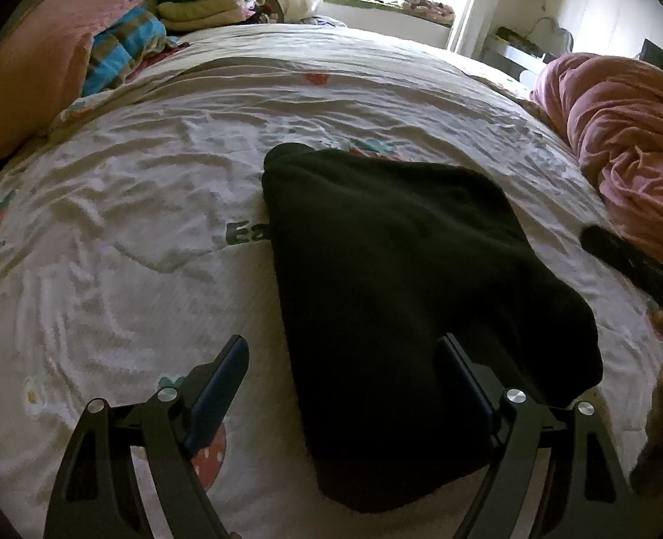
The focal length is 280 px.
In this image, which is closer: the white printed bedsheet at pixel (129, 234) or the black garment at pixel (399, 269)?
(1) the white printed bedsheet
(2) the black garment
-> 2
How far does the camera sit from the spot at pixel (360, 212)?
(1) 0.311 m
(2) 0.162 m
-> 2
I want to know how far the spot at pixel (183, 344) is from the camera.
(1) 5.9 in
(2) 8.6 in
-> 1
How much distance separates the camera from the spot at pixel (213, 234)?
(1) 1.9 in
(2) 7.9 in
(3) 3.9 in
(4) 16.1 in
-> 2
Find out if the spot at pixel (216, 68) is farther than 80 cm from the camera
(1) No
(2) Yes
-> 1
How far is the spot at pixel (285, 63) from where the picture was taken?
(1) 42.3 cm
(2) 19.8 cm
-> 1
